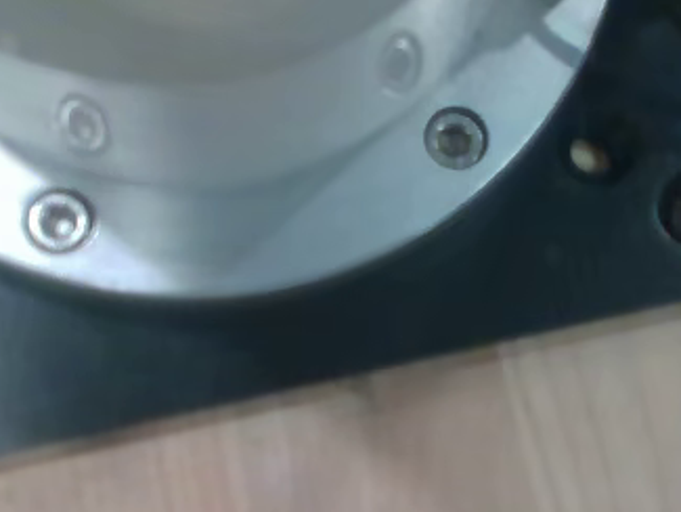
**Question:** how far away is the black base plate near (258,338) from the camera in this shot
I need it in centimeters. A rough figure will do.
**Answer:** Approx. 17 centimeters

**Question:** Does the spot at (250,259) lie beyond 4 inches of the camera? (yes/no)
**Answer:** Yes

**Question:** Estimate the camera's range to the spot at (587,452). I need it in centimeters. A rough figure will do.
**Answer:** Approx. 19 centimeters

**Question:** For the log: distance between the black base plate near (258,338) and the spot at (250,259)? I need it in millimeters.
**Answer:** Approx. 11 millimeters

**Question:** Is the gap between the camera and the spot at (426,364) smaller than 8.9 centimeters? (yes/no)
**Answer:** No

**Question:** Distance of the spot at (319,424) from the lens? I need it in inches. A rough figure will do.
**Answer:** Approx. 7 inches

